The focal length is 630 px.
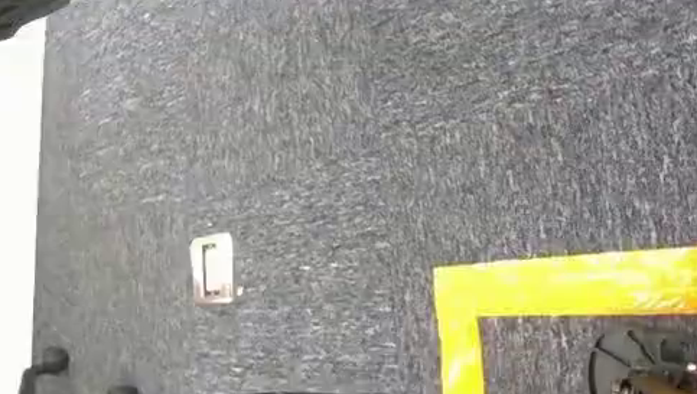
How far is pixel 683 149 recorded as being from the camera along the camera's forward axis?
23.5 centimetres

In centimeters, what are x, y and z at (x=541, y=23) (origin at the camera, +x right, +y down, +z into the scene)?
(9.2, -8.2, 28.9)

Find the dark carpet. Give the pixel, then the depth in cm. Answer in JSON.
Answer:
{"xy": [674, 68], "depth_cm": 24.0}

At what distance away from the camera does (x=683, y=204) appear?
0.768 feet

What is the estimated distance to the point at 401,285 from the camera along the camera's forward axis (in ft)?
1.09

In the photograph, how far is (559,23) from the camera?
281 mm

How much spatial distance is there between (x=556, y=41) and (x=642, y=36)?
0.04 meters

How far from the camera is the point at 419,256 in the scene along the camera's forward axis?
0.33 m

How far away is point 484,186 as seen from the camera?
30.2 centimetres

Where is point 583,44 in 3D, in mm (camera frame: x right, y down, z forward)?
(105, -68, 271)

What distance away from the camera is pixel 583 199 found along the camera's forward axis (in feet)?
0.86

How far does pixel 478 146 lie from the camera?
0.31 meters
